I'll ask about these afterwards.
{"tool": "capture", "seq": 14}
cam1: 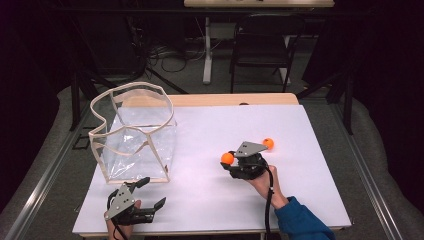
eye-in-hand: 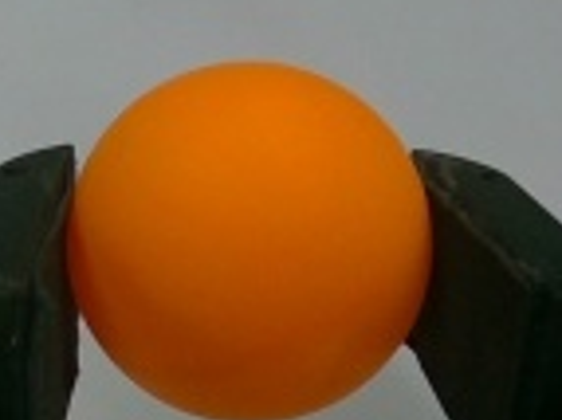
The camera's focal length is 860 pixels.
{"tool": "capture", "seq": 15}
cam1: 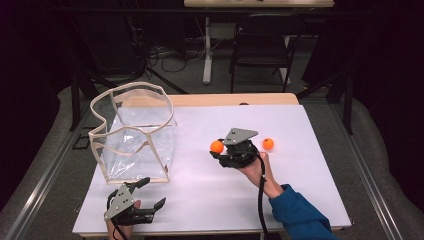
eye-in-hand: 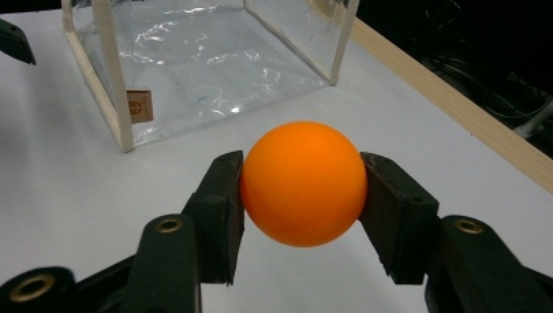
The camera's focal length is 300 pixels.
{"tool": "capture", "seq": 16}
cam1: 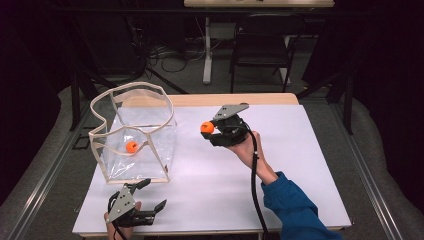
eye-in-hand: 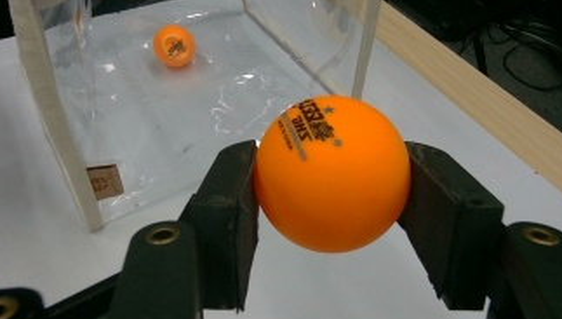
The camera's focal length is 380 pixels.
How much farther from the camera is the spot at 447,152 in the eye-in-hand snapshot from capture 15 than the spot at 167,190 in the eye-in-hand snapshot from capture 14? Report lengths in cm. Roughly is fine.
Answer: 24 cm
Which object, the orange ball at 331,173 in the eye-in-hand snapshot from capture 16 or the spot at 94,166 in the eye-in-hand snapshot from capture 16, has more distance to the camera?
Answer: the spot at 94,166 in the eye-in-hand snapshot from capture 16
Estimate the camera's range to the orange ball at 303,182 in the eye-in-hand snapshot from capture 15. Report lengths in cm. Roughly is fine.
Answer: about 8 cm
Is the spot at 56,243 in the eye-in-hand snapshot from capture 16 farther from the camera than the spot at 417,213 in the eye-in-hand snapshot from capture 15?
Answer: yep
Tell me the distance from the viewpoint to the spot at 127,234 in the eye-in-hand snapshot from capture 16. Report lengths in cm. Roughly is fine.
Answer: about 28 cm
